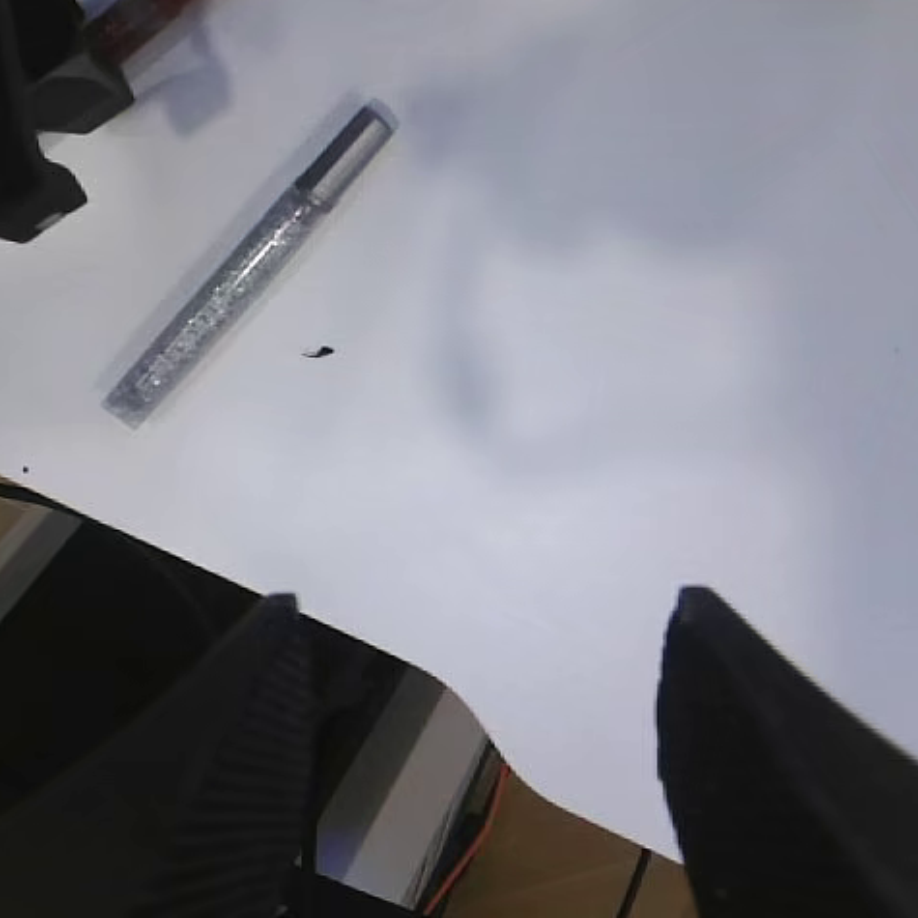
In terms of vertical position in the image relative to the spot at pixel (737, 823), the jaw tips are further up.
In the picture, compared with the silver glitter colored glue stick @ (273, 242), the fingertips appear lower.
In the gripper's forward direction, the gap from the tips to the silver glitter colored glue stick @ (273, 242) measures 19.2cm.
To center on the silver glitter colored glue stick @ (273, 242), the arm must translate left.
